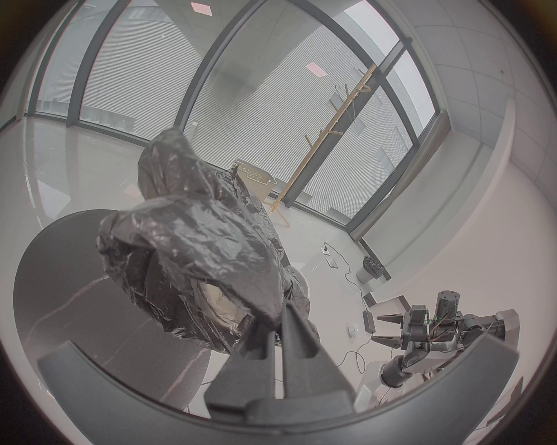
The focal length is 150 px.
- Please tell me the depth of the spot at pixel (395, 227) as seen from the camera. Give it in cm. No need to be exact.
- 214cm
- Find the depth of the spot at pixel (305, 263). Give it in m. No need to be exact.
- 1.24m
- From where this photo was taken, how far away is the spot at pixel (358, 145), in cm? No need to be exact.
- 171cm
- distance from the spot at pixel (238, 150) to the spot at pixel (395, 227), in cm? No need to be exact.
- 263cm
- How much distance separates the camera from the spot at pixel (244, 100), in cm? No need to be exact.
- 118cm
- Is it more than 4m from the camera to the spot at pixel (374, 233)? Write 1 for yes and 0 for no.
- 0
